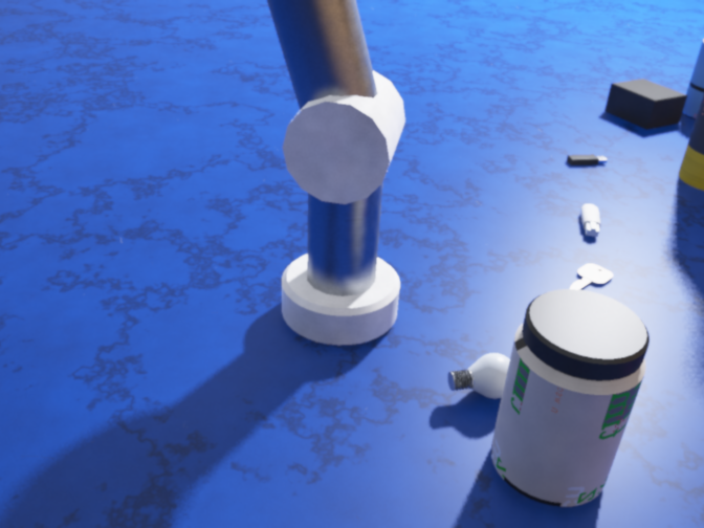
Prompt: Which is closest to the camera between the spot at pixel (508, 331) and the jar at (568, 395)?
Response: the jar at (568, 395)

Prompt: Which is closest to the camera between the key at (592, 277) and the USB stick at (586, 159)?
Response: the key

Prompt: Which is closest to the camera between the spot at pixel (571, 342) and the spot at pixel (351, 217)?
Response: the spot at pixel (571, 342)

